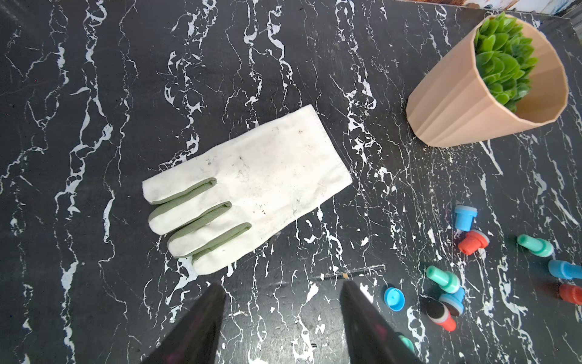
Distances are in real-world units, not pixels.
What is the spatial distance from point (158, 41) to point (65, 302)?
0.327 meters

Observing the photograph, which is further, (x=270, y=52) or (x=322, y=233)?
(x=270, y=52)

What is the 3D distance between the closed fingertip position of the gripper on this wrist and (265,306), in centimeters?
18.9

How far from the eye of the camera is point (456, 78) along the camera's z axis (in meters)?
0.245

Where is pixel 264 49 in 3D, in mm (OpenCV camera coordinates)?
(-31, -192, 324)

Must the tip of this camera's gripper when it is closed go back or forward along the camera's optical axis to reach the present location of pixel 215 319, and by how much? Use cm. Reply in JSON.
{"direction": "back", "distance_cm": 2.4}

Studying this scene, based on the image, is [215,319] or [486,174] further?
[486,174]

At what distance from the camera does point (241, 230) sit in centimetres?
25.5

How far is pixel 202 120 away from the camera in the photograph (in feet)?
0.934

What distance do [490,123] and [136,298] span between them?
0.454 metres

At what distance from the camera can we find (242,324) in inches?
9.68

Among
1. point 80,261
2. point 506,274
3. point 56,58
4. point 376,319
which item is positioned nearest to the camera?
point 376,319

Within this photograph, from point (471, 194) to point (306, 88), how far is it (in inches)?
12.70

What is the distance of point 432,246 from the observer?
309 mm

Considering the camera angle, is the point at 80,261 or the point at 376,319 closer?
the point at 376,319

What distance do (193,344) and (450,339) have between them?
383 millimetres

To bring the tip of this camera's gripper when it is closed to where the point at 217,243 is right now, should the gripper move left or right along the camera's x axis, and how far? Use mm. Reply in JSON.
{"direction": "left", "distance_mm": 81}

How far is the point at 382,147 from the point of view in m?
0.327

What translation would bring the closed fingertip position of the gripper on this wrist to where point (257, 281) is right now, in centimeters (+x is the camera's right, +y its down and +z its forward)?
(-3.5, 7.3, 16.2)

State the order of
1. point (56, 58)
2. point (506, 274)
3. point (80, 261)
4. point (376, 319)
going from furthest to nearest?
point (506, 274)
point (56, 58)
point (80, 261)
point (376, 319)

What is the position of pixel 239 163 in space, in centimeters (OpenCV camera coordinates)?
(-6.0, -1.7, 27.2)

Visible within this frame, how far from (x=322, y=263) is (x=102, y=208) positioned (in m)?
0.282

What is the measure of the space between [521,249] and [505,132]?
0.219 m

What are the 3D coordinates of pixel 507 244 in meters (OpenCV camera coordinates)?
(0.365, 0.103, 0.333)

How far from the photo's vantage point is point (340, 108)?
0.328 meters

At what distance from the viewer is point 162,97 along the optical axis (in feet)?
0.923

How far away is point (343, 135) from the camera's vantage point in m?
0.319
